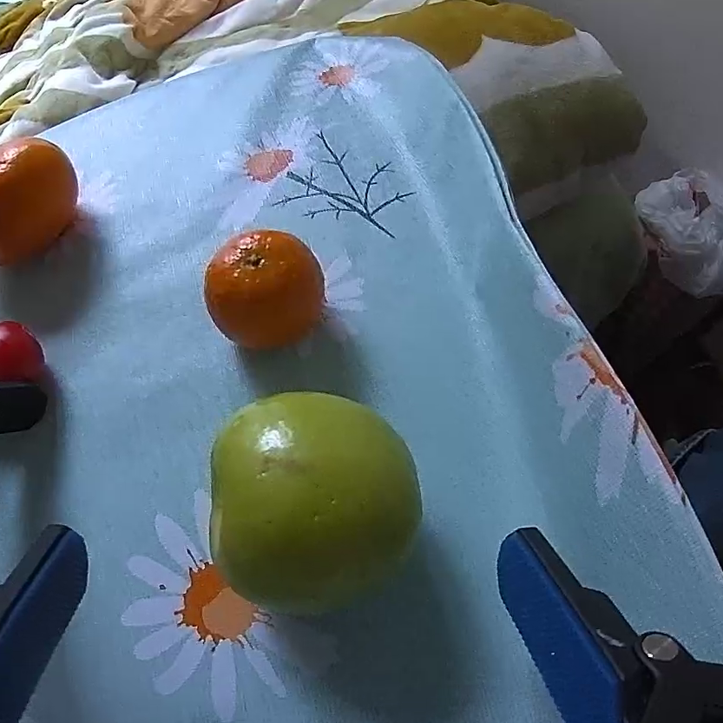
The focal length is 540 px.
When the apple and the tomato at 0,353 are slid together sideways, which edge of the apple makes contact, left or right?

left

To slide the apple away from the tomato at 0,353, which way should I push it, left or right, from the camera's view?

right

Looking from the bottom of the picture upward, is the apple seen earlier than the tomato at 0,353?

yes

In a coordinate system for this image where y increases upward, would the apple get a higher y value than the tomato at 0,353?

no

